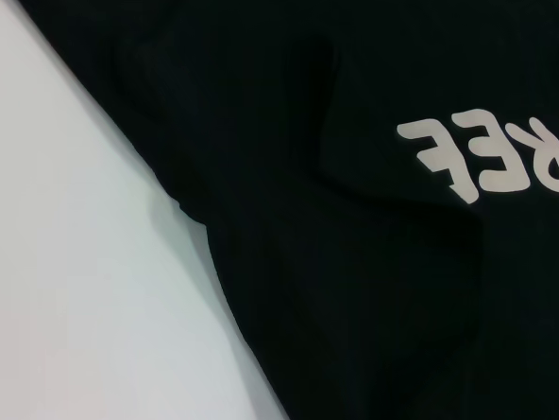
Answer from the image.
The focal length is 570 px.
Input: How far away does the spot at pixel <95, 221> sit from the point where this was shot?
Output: Looks like 23.1 centimetres.
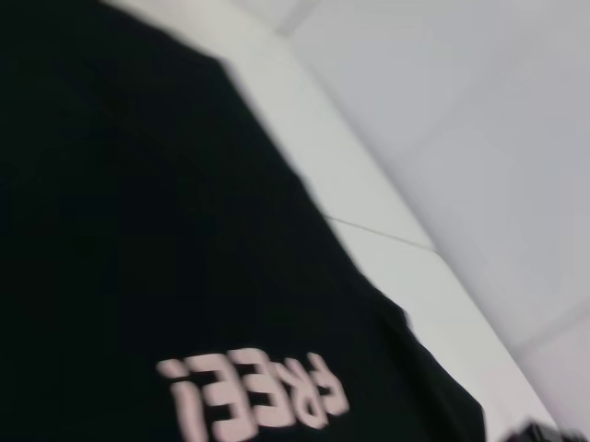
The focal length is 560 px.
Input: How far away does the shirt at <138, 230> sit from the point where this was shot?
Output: Looks like 39.0 centimetres.
